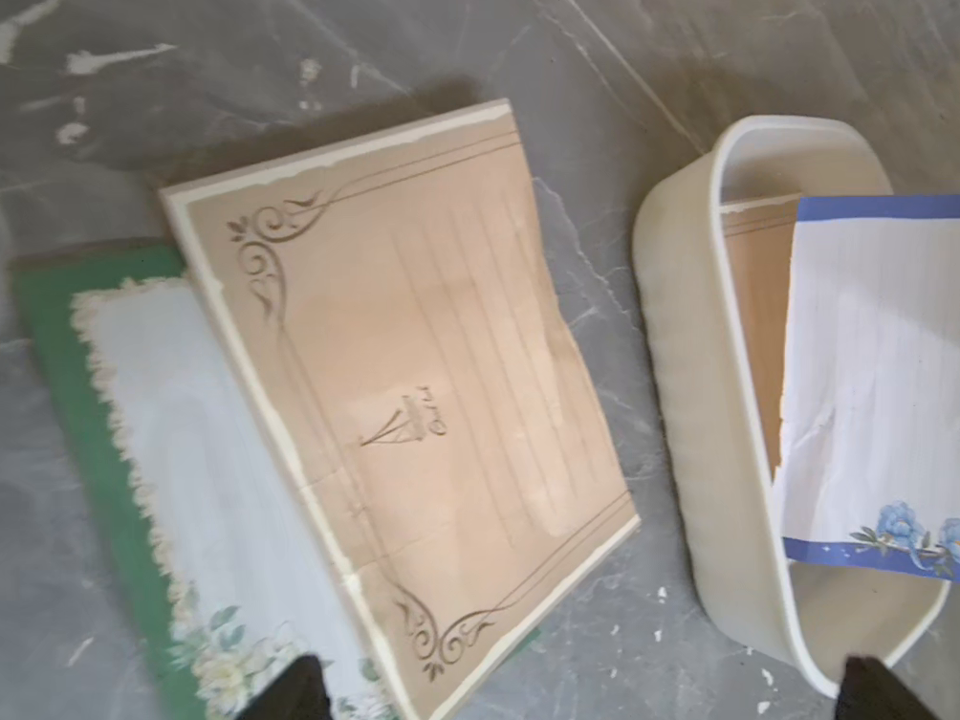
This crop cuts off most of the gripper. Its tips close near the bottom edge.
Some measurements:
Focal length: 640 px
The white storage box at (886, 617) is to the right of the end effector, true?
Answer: Yep
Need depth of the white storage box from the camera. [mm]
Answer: 325 mm
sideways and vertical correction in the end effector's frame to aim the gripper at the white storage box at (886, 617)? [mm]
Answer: Right: 158 mm and down: 181 mm
